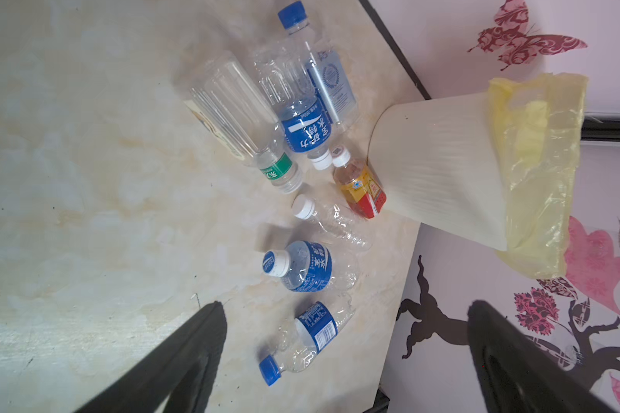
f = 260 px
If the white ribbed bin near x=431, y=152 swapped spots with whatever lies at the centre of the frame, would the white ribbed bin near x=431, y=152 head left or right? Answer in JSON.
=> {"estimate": "left"}
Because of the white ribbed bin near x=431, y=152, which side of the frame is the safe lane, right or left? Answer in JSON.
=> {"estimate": "left"}
